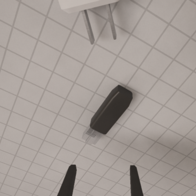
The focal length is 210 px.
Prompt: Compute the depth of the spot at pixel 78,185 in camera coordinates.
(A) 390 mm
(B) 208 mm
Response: (B)

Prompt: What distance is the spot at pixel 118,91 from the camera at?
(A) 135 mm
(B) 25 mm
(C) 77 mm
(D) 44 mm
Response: (A)

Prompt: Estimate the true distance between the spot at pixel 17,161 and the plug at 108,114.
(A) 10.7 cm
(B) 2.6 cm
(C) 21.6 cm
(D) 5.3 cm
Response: (A)

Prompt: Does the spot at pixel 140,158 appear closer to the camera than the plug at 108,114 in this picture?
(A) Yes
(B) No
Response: (B)

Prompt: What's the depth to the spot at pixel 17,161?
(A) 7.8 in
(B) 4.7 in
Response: (A)

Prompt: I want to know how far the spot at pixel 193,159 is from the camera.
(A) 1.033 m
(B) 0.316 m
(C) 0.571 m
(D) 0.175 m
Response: (D)

